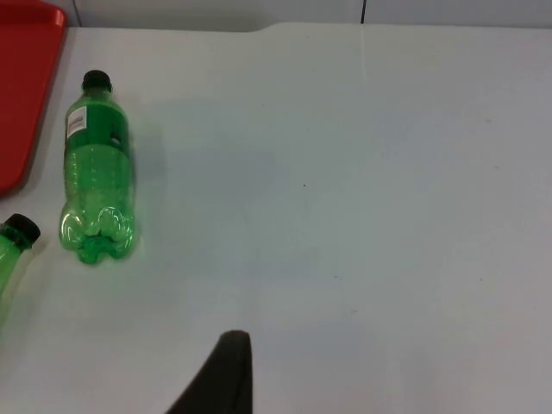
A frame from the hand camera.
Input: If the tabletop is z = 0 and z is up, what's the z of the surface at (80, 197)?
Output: Roughly 0.052 m
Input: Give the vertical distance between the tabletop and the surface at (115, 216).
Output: Roughly 0.046 m
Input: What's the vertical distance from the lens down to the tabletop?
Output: Roughly 0.387 m
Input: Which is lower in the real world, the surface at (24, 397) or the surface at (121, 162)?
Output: The surface at (24, 397)
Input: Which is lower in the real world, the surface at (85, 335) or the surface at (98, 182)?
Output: The surface at (85, 335)
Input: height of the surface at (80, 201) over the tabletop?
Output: Roughly 0.051 m
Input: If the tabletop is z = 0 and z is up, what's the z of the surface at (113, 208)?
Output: Roughly 0.048 m
